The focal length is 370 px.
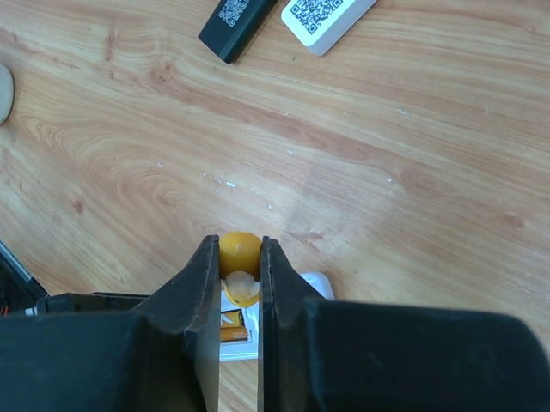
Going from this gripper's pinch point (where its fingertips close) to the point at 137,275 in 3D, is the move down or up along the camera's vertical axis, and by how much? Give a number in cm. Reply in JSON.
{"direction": "down", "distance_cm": 4.7}

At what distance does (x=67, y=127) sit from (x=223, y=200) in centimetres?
23.3

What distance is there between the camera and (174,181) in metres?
0.308

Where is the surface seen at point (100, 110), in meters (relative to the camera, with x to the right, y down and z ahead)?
(-0.179, -0.098, 0.359)

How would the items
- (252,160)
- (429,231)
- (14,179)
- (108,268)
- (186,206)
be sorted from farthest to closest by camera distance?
(14,179) → (108,268) → (186,206) → (252,160) → (429,231)

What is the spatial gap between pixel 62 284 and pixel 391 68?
38.2 cm

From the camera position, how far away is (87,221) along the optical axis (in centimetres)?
36.6

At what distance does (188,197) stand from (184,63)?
11.4cm

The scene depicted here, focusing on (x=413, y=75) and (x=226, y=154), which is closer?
(x=413, y=75)

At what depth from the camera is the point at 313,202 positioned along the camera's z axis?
247 mm

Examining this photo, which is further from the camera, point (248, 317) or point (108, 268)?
point (108, 268)

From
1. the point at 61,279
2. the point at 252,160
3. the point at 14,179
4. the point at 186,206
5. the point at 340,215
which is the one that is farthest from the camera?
the point at 14,179

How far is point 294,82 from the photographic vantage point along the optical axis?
256mm

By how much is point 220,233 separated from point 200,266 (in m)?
0.176

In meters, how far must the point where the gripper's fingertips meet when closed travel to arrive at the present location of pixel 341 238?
0.109

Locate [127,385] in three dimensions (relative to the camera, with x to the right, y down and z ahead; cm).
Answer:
(-1.5, 1.9, 3.7)

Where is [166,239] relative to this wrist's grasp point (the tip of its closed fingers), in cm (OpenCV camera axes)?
(-7.3, 1.2, 16.3)

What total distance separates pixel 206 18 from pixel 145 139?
11.6cm

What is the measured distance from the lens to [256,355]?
0.248m

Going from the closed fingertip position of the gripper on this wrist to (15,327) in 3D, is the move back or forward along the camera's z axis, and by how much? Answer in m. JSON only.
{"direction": "back", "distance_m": 0.116}

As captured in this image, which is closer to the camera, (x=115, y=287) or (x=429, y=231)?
(x=429, y=231)

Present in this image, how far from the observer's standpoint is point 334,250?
0.787 feet

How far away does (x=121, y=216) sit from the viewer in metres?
0.340

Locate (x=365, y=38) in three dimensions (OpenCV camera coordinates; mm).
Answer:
(56, -104, 233)

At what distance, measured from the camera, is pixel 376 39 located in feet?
0.756

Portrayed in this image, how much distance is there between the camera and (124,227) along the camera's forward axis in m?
0.338
